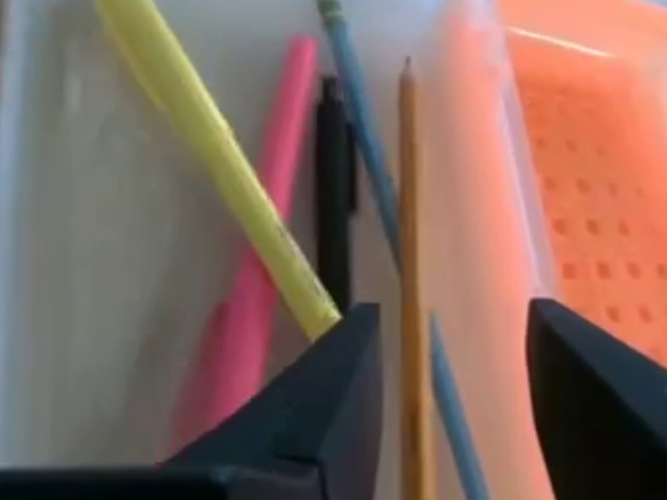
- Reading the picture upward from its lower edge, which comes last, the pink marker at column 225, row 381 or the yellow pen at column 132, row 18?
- The yellow pen
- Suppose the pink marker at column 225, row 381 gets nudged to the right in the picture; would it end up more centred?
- Yes
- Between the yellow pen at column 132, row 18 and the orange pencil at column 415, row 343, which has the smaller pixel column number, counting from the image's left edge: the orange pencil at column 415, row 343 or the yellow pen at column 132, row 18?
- The yellow pen
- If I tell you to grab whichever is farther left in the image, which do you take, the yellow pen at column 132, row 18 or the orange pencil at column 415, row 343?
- The yellow pen
